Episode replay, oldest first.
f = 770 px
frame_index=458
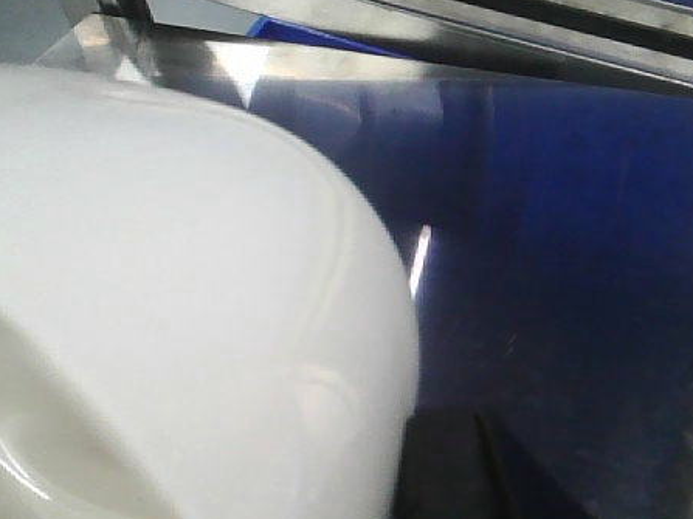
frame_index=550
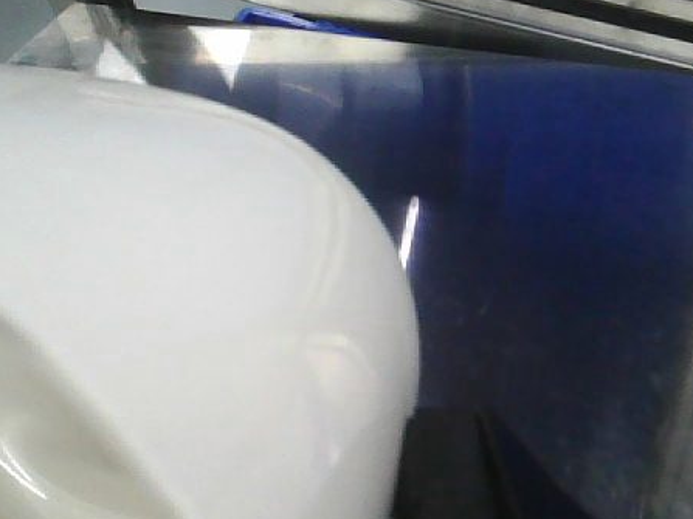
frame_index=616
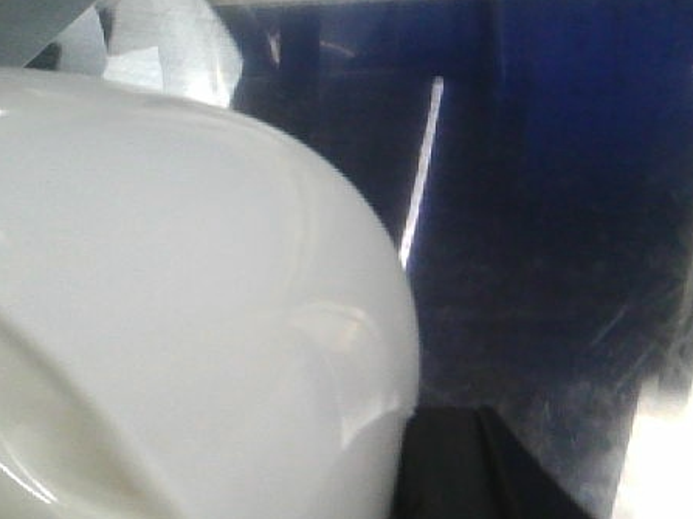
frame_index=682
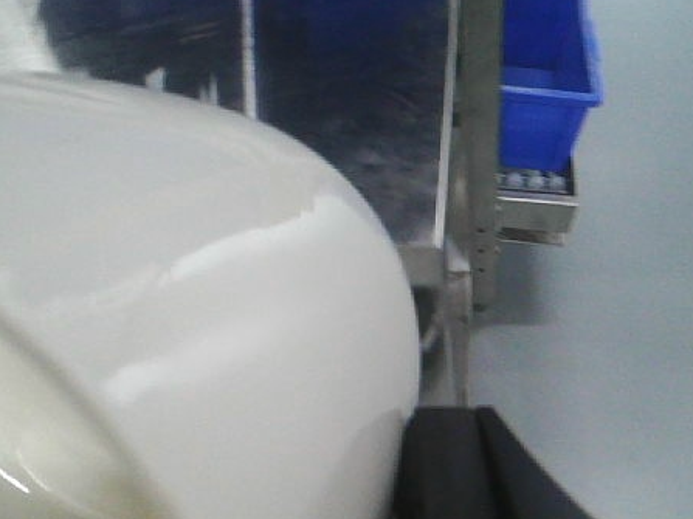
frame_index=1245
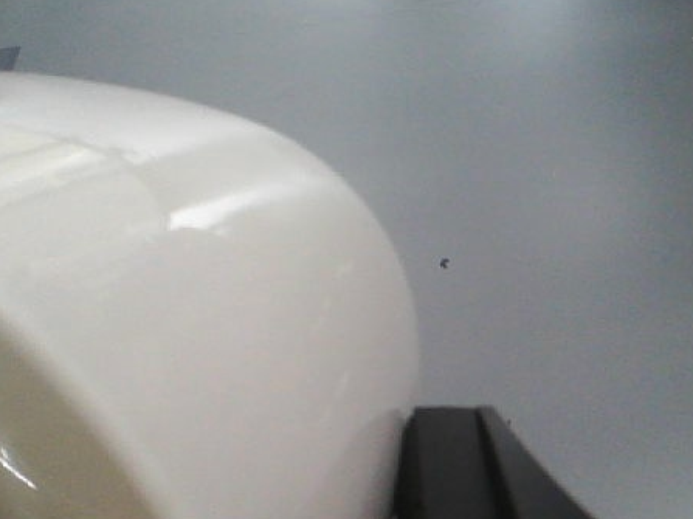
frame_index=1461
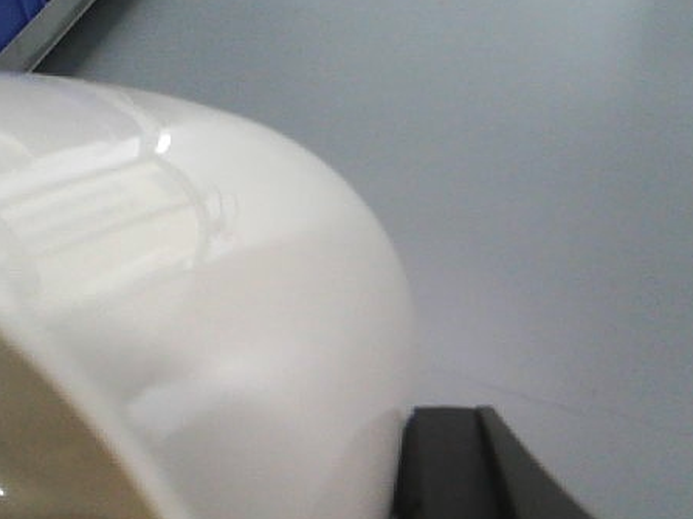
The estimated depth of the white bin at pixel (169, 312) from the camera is 0.087 m.
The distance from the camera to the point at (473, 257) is 1.315 m.
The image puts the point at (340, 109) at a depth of 1.747 m.
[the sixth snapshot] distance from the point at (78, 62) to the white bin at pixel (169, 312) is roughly 2.396 m
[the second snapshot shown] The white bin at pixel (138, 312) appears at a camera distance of 0.078 m.
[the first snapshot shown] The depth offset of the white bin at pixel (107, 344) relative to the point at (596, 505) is -0.247 m.
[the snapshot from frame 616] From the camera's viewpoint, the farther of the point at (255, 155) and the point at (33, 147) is the point at (255, 155).
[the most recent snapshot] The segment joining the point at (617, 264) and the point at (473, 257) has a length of 0.279 m.
